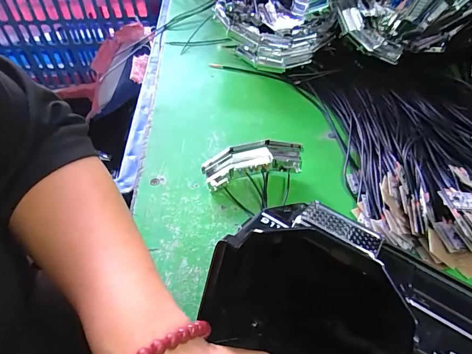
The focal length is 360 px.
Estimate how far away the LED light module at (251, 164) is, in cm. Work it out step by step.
Edge pixels: (202, 172), (302, 152)
Physical size ≈ 10.3 cm
Size in pixels = √((302 - 202)² + (172 - 152)²) = 102 px
Depth = focal length × physical size / size in pixels = 360 × 10.3 / 102 = 36.4 cm
